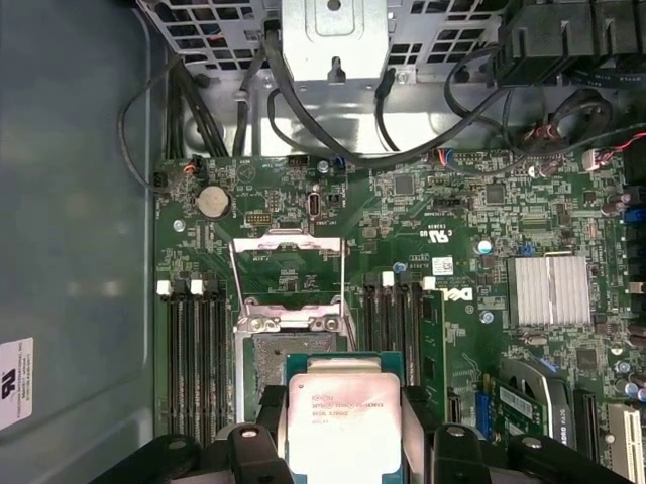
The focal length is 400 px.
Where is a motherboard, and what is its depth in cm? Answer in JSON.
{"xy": [490, 279], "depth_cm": 25.1}
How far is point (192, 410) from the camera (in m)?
0.248
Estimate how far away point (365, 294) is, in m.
0.251
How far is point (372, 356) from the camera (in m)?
0.160
